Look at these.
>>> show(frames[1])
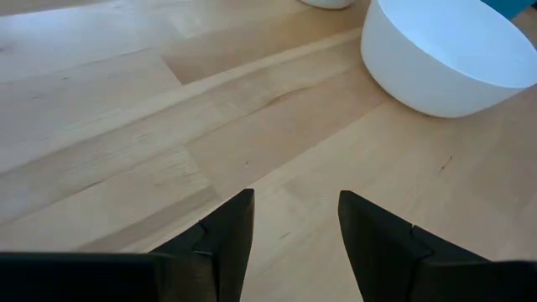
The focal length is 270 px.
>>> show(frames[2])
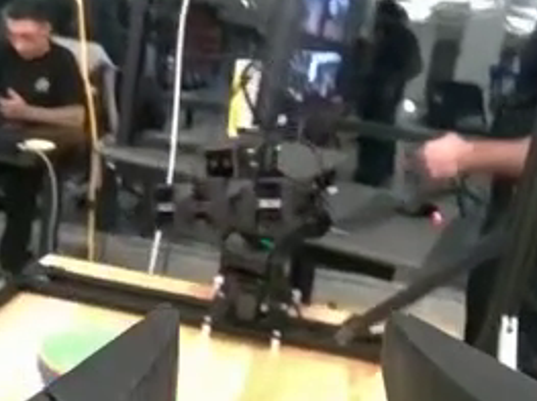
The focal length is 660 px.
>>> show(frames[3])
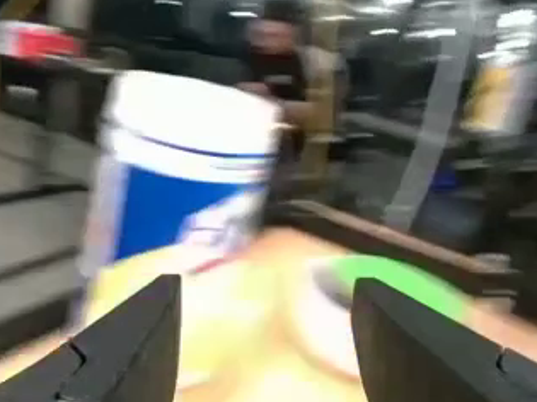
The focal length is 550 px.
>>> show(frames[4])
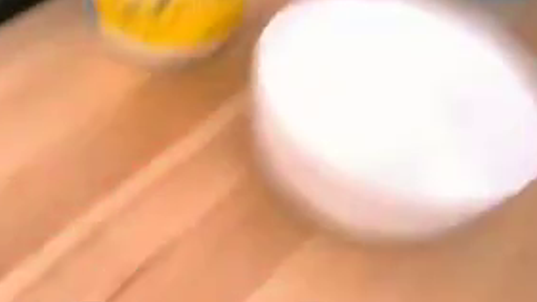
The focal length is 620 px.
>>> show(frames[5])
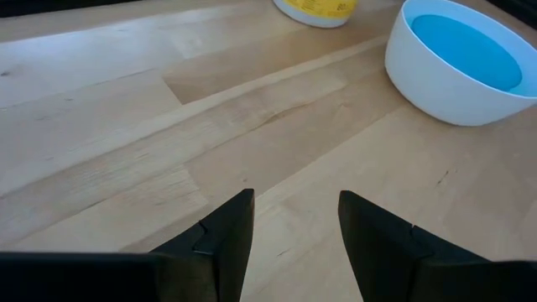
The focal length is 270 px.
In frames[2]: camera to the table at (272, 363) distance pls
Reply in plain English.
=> Roughly 37.3 inches from the viewpoint.
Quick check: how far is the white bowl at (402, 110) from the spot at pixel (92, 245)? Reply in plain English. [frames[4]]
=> That's roughly 7.7 inches.
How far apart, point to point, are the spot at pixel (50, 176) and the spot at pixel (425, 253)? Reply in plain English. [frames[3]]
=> Somewhere around 101.2 inches.
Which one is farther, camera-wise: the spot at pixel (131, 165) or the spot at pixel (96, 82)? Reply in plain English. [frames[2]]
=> the spot at pixel (96, 82)
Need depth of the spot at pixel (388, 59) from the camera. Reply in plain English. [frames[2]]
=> That's 135.9 inches.
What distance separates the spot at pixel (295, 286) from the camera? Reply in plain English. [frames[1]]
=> Approximately 5.7 inches.
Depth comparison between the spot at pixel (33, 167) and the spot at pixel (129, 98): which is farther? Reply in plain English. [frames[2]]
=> Probably the spot at pixel (33, 167).
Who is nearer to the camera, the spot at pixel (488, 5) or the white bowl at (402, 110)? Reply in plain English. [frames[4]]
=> The white bowl at (402, 110) is closer.
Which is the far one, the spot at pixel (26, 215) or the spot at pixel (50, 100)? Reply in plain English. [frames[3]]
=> The spot at pixel (50, 100), I'd say.
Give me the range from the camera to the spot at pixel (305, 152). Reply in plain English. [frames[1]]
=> About 7.6 inches from the camera.
